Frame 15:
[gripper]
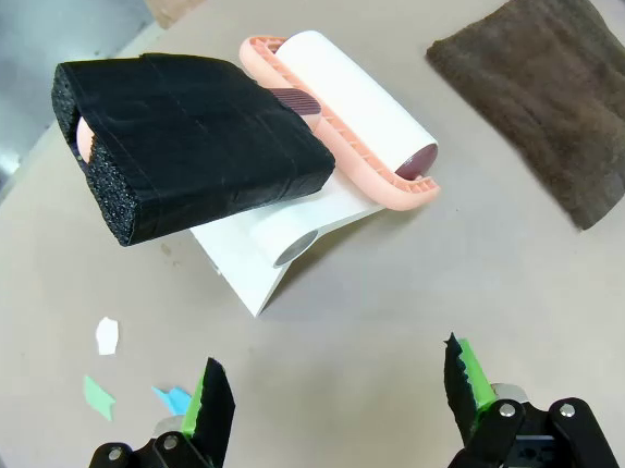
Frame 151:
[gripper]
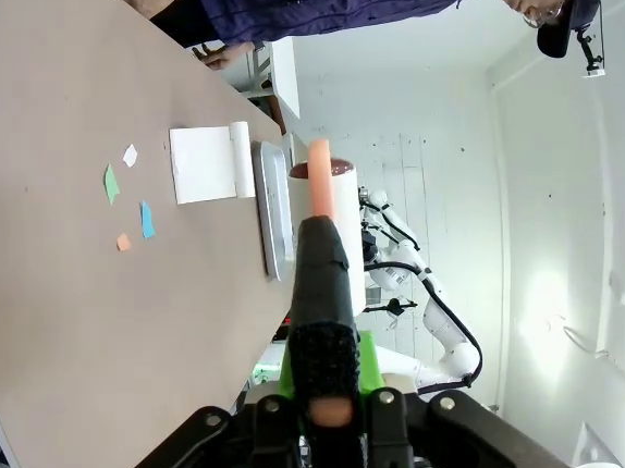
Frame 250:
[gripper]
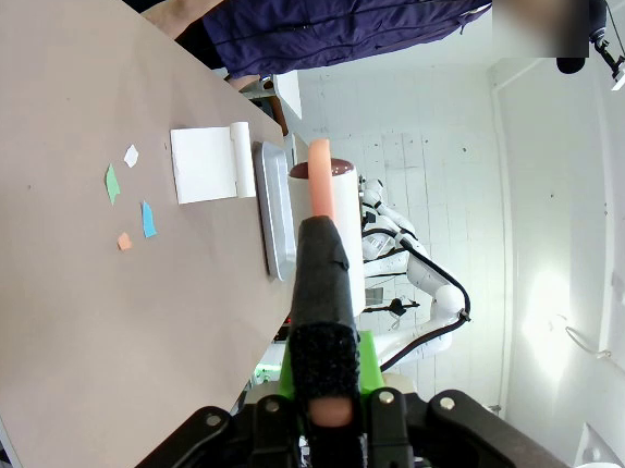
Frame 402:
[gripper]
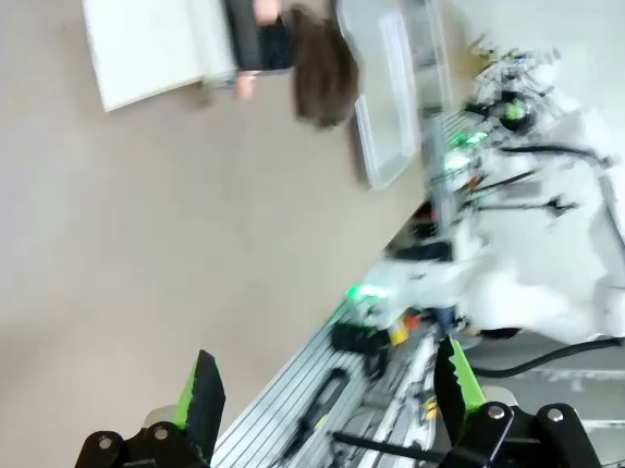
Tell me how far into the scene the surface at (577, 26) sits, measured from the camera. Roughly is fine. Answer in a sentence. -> Measured from the camera, the surface at (577, 26) is 255 centimetres away.
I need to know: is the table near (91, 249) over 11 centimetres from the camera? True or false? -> true
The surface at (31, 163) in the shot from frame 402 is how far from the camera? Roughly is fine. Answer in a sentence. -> The camera sees the surface at (31, 163) in the shot from frame 402 at a depth of 23 centimetres.
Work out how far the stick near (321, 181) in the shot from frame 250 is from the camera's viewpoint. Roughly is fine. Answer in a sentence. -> The stick near (321, 181) in the shot from frame 250 lies at roughly 18 centimetres from the camera.
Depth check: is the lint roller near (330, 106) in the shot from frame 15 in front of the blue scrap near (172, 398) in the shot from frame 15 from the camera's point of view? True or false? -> true
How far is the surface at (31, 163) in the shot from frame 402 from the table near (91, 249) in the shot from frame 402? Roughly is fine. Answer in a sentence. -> As the crow flies, the surface at (31, 163) in the shot from frame 402 to the table near (91, 249) in the shot from frame 402 is 8 centimetres.
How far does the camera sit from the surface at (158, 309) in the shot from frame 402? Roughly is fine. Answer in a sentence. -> The surface at (158, 309) in the shot from frame 402 lies at roughly 33 centimetres from the camera.
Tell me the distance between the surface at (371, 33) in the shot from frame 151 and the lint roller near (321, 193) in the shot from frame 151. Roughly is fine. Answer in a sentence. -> The Euclidean distance from the surface at (371, 33) in the shot from frame 151 to the lint roller near (321, 193) in the shot from frame 151 measures 357 centimetres.
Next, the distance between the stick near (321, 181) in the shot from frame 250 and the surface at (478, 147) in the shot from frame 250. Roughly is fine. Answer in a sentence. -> The stick near (321, 181) in the shot from frame 250 and the surface at (478, 147) in the shot from frame 250 sit about 417 centimetres from each other.
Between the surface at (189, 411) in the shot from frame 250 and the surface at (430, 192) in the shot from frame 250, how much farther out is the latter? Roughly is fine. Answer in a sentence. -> The surface at (430, 192) in the shot from frame 250 sits deeper in the scene than the surface at (189, 411) in the shot from frame 250, by 351 centimetres.
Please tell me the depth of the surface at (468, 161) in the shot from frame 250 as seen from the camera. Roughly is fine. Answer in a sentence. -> The z-distance from the camera to the surface at (468, 161) in the shot from frame 250 is 388 centimetres.
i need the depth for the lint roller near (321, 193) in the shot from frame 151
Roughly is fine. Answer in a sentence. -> The image puts the lint roller near (321, 193) in the shot from frame 151 at a depth of 18 centimetres.
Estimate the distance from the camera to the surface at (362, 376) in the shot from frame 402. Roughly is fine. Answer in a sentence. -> The surface at (362, 376) in the shot from frame 402 sits 105 centimetres from the camera.
